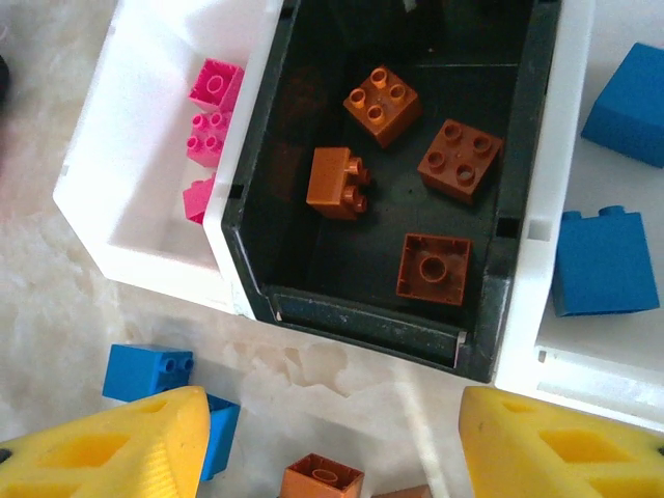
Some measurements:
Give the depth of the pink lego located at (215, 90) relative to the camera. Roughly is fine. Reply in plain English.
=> Close to 28 centimeters.
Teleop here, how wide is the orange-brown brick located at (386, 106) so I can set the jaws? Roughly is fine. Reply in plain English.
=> The orange-brown brick located at (386, 106): about 4 centimeters.
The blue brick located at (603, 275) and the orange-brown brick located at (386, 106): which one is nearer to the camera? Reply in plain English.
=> The blue brick sits closer.
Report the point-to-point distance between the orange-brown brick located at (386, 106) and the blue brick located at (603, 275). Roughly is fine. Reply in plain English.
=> 14 centimeters or so.
